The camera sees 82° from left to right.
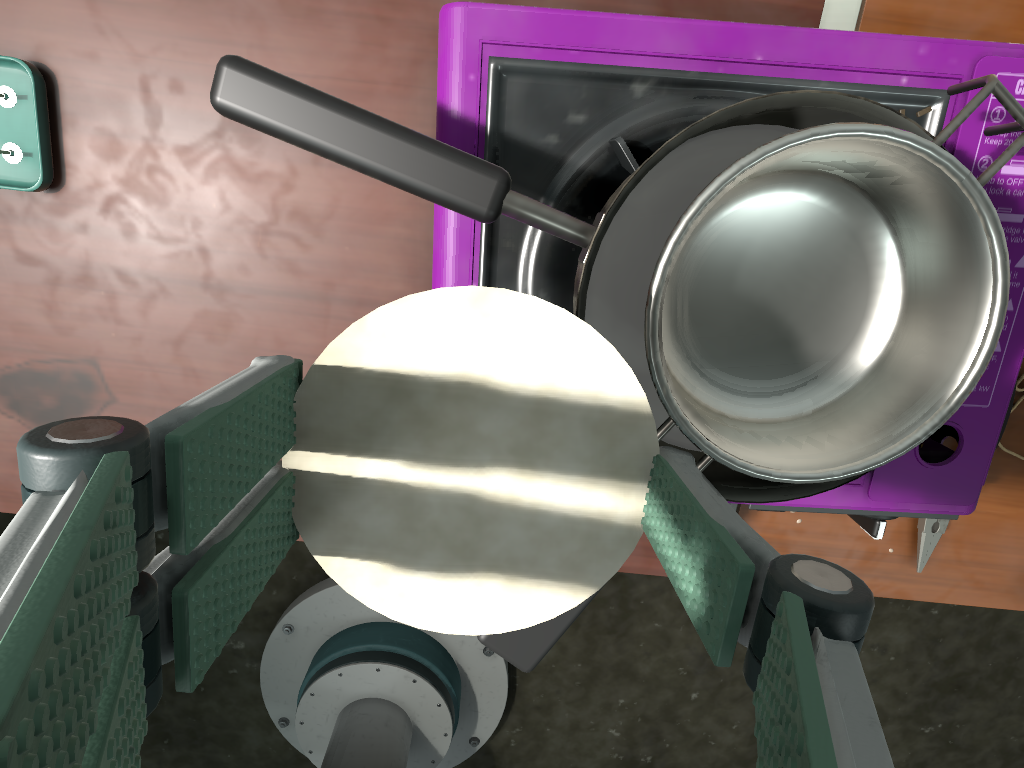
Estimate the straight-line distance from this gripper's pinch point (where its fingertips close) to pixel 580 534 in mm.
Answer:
42

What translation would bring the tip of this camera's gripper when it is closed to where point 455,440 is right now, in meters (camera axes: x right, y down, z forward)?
(-0.006, -0.014, 0.010)

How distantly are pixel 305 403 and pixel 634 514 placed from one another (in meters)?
0.108

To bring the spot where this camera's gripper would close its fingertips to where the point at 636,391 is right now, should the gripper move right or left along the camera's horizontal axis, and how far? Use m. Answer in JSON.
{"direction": "right", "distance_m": 0.049}

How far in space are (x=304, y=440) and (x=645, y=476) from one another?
106mm

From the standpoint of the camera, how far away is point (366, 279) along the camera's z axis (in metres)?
0.393

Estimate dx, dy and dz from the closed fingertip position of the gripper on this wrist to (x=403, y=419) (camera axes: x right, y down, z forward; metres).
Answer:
(-0.022, -0.021, 0.007)

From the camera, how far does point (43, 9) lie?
1.139 ft

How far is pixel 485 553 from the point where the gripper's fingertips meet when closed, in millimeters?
31

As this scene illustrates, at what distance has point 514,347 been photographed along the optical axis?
174 millimetres

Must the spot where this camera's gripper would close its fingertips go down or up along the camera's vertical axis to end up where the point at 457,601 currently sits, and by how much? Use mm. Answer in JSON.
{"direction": "down", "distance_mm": 41}

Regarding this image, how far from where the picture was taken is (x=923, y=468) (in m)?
0.346

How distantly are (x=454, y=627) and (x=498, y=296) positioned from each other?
0.111 metres

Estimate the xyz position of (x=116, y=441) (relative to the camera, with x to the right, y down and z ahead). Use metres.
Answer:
(-0.071, 0.010, 0.106)

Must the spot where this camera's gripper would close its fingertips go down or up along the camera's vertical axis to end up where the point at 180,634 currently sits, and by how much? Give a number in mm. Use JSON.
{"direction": "down", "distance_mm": 21}

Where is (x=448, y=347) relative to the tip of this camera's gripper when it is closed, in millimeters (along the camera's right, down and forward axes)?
(-7, -42, 1)

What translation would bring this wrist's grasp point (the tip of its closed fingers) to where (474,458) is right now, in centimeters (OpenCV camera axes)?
(0.0, -0.8, 1.3)

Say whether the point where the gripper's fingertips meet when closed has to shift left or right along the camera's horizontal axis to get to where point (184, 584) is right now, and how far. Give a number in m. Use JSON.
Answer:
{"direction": "left", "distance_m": 0.057}

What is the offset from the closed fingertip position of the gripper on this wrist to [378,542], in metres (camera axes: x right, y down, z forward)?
(-0.031, 0.020, 0.017)

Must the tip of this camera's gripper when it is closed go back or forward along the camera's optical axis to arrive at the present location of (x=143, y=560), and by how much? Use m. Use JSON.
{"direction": "back", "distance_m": 0.059}
